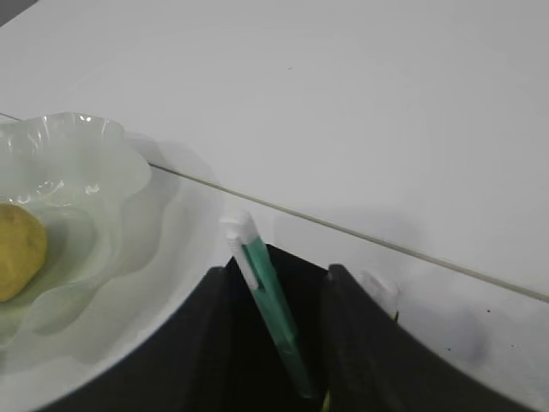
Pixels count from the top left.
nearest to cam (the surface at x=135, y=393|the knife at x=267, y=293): The surface at x=135, y=393
